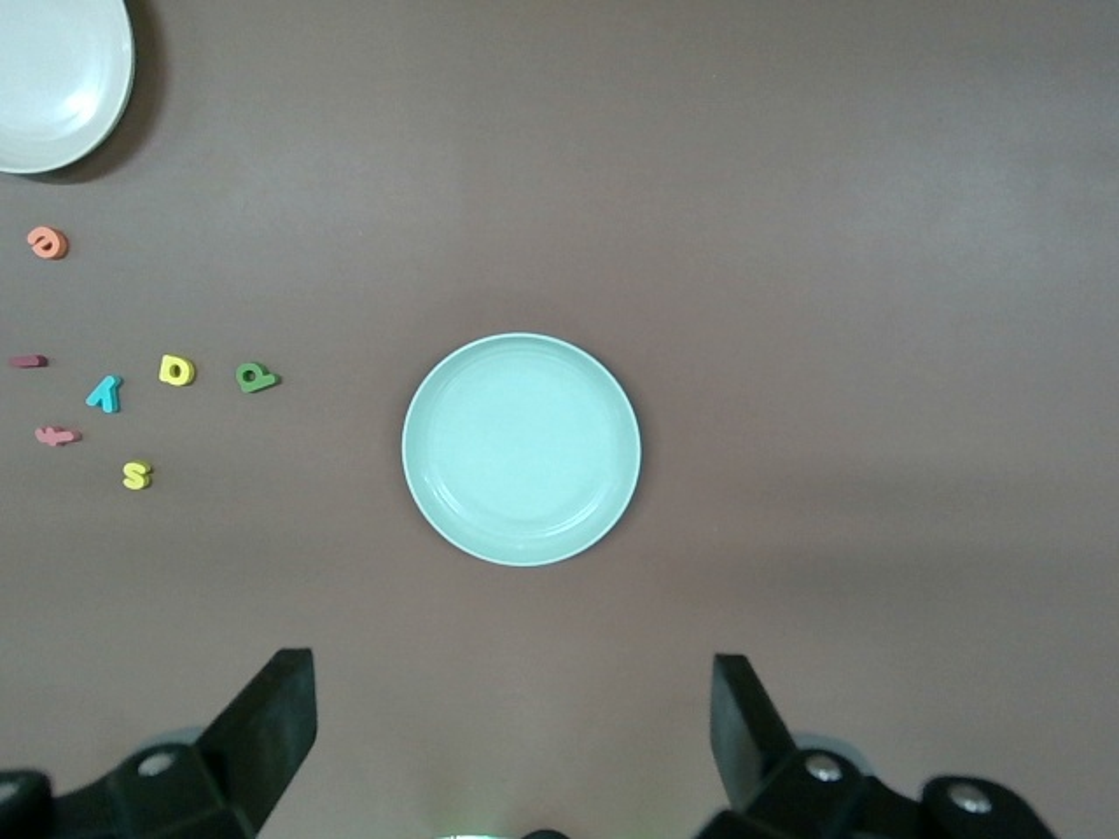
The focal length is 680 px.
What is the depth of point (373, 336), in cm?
57.6
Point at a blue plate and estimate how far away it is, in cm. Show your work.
Location: (521, 441)
Edge pixels: (403, 450), (639, 450)
Apparent size = 639 - 403 = 236 px
Physical size ~ 19.8 cm
Distance from the camera = focal length * physical size / apparent size = 680 * 19.8 / 236 = 57.1 cm
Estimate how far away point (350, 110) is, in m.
0.543
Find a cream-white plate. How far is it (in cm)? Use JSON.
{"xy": [67, 53], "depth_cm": 53.7}
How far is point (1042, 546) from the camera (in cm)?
58.7
